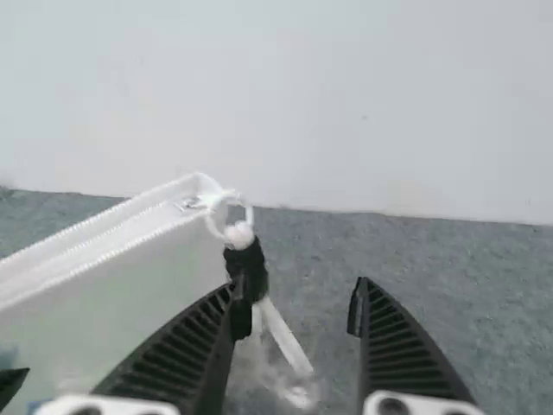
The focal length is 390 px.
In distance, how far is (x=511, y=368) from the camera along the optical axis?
0.330 m

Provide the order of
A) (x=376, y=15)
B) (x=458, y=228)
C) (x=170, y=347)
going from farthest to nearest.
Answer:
(x=458, y=228) → (x=376, y=15) → (x=170, y=347)

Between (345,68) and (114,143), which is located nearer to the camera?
(345,68)

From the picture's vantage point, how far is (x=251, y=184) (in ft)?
1.773

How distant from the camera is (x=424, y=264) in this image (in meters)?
0.427

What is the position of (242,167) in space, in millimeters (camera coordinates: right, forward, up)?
(-58, 530, 55)

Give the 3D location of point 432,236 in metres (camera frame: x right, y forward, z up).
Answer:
(0.176, 0.466, -0.034)

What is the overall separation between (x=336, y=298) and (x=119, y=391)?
327 mm

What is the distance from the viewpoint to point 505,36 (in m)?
0.380

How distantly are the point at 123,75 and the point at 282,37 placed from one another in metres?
0.203

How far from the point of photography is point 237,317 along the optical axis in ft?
0.384

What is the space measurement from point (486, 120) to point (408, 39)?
0.128 meters

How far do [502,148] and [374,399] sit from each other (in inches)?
17.78

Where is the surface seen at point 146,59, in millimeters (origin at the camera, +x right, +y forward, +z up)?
(-164, 463, 176)

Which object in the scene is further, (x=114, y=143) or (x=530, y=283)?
(x=114, y=143)

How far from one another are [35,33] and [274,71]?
28.3 centimetres

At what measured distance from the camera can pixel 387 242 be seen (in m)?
0.457

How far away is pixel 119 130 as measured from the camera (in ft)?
1.707

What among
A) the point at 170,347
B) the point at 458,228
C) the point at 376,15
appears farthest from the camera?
the point at 458,228

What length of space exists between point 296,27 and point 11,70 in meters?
0.357

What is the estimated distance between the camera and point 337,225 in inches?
19.05

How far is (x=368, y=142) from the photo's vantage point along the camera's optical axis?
47.1 centimetres

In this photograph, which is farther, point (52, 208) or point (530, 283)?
point (52, 208)
